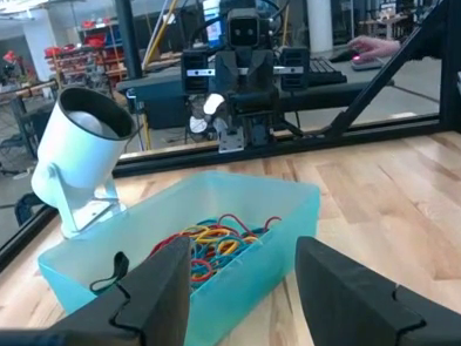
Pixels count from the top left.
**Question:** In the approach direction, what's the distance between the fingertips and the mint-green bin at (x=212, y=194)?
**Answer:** 37.3 centimetres

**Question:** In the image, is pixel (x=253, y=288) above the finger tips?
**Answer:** no

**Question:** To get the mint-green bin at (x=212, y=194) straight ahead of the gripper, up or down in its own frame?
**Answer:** down

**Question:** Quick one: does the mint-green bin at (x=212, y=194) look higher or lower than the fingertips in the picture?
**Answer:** higher

